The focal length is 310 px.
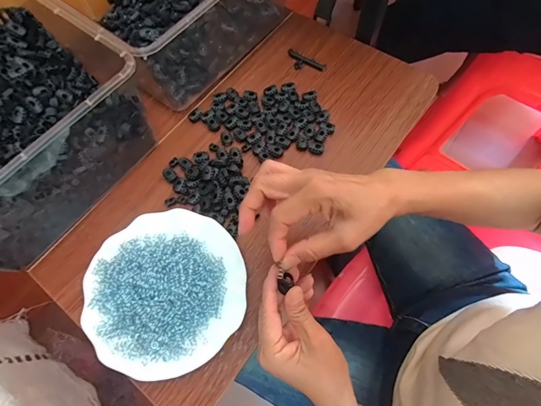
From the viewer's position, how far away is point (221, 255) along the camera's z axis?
0.38 meters

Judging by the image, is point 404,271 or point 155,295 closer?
point 155,295

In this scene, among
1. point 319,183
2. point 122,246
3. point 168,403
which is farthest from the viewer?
point 122,246

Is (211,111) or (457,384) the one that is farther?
(211,111)

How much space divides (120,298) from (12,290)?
0.31 m

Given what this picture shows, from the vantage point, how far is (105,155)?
0.40m

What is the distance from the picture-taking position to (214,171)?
0.43m

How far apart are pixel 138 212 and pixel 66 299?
135mm

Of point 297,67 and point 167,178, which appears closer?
point 167,178

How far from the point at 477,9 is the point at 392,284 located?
1.721 feet

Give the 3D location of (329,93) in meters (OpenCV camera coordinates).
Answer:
(0.091, -0.169, 0.484)

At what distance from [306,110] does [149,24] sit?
0.887ft

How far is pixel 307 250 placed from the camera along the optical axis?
0.28m

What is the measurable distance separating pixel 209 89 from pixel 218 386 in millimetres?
405

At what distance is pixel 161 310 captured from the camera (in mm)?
345

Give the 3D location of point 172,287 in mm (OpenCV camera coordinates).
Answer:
(-111, 95, 353)

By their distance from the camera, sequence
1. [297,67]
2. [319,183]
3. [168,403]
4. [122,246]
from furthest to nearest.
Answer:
[297,67] > [122,246] > [168,403] > [319,183]

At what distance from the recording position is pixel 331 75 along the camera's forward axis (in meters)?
0.50

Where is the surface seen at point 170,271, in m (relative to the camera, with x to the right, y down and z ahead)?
(-0.114, 0.078, 0.359)

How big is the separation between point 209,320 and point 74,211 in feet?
0.76

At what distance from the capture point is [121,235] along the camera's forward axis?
1.260 feet

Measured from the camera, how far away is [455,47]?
0.69m

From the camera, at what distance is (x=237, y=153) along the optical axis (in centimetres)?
44.3
